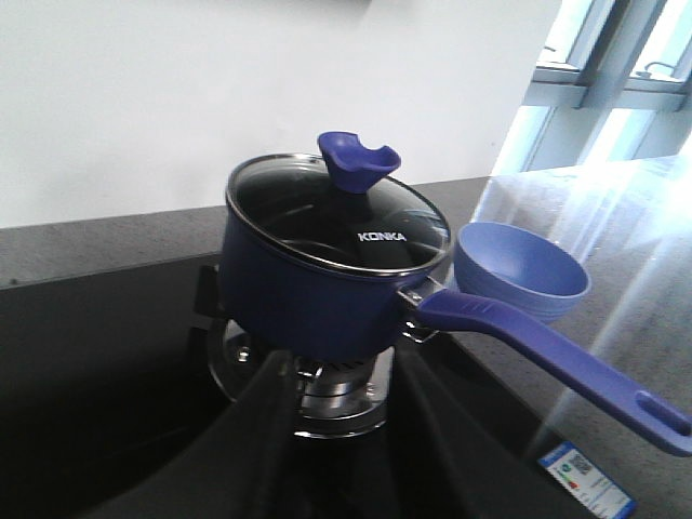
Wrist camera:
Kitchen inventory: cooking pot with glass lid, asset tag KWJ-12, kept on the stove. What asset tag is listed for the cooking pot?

KWJ-12

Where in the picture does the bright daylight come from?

The windows at upper right

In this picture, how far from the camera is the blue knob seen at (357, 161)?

roughly 36.2cm

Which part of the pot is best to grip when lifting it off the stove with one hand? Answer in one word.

Handle

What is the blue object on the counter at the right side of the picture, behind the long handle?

A blue bowl

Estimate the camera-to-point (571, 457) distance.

roughly 43.5cm

